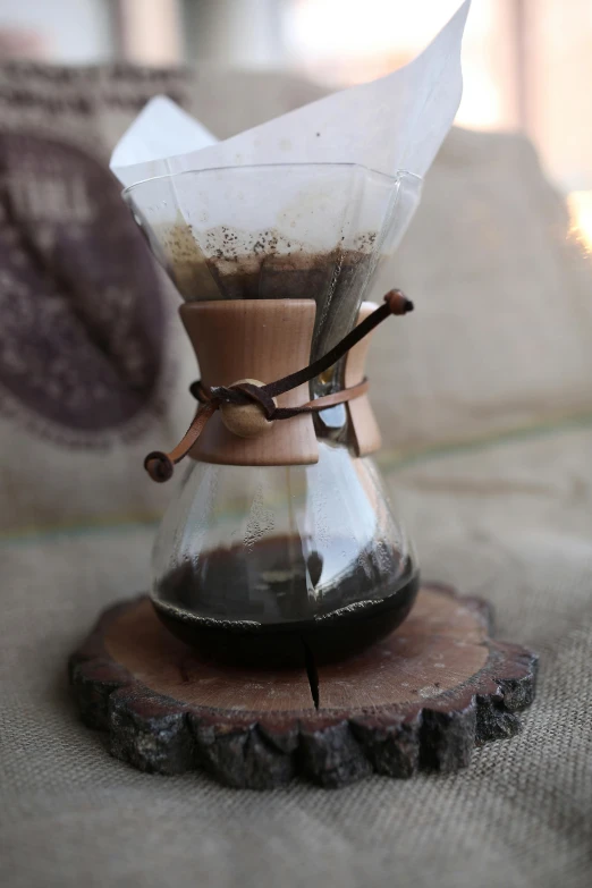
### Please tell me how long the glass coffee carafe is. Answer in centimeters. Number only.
20.8

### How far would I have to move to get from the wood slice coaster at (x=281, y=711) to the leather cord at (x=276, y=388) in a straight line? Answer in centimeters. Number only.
13.0

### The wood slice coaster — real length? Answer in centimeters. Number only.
18.5

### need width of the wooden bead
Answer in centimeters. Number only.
2.3

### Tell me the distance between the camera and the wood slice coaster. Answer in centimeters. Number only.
48.0

